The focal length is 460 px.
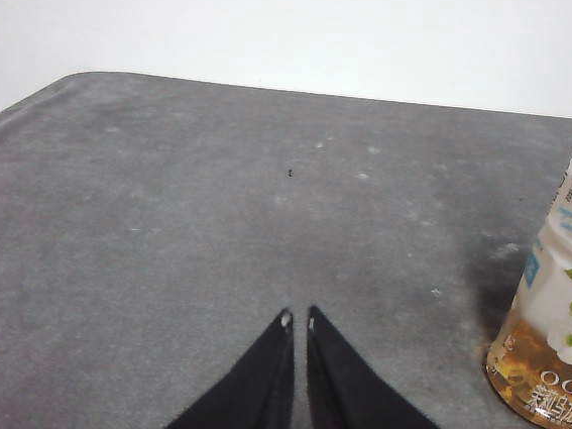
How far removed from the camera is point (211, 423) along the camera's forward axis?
73mm

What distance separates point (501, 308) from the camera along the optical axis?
31.8cm

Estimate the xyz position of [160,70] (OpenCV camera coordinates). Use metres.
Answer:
(-0.189, -0.219, 0.701)

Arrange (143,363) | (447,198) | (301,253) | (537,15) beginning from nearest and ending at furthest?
(143,363)
(301,253)
(447,198)
(537,15)

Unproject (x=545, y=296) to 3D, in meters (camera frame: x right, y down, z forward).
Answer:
(0.121, 0.038, 0.212)

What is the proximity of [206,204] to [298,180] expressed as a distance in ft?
0.33

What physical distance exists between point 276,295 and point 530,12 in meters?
0.57

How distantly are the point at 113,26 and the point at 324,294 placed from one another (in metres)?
0.55

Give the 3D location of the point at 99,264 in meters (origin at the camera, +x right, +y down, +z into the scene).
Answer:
(-0.132, 0.036, 0.331)

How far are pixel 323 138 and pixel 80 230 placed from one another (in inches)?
11.94

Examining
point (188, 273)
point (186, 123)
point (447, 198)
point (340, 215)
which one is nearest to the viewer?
point (188, 273)

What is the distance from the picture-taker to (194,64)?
2.270ft

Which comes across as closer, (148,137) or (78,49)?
(148,137)

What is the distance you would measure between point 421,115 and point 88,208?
470mm

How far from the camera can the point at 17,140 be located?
492mm

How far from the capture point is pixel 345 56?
671 mm

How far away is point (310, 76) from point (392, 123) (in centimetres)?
15.5

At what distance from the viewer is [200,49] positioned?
2.230 ft

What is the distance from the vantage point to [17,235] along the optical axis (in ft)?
1.16

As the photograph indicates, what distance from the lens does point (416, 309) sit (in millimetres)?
312

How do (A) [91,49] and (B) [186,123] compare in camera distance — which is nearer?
(B) [186,123]

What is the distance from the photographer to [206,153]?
1.639 feet

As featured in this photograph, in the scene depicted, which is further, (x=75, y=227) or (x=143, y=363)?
(x=75, y=227)
